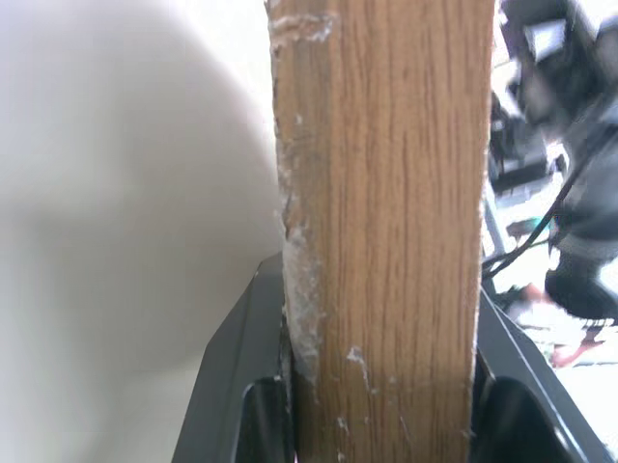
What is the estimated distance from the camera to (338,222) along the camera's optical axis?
5.3 cm

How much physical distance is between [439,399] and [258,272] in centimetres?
4.0

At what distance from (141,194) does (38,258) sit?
33mm

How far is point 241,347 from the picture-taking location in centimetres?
6.2

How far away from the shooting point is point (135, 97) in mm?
123

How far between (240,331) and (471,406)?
0.125 feet

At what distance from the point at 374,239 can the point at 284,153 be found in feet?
0.056

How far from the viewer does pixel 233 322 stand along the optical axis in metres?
0.066

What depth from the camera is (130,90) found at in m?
0.123

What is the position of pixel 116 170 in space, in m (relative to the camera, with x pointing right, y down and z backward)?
(-0.056, -0.018, -0.110)

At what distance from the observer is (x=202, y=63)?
0.149 meters

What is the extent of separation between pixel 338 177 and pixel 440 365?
0.031m

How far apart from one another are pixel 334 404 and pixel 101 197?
3.34 inches

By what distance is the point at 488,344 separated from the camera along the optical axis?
6.1 cm

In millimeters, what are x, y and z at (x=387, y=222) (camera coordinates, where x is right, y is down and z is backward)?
(11, -1, -52)

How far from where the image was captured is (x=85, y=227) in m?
0.098

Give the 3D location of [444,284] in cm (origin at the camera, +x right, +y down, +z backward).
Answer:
(1.9, 0.7, -5.4)

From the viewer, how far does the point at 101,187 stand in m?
0.105
